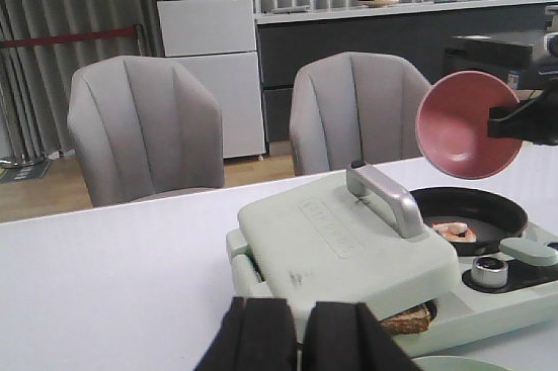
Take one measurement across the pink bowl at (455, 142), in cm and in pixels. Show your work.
Actual span ≈ 12.5 cm
Opposite edges: (463, 71), (471, 178)
Apparent span = √((471 − 463)² + (178 − 71)²) = 107 px
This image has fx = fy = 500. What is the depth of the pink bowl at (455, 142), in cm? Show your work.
Distance from the camera = focal length × actual span / apparent span = 500 × 12.5 / 107 = 58.4 cm
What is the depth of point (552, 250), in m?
0.48
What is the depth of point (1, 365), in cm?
52.0
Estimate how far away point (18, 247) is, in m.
0.77
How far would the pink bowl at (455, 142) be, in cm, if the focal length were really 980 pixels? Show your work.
Distance from the camera = focal length × actual span / apparent span = 980 × 12.5 / 107 = 114.5 cm
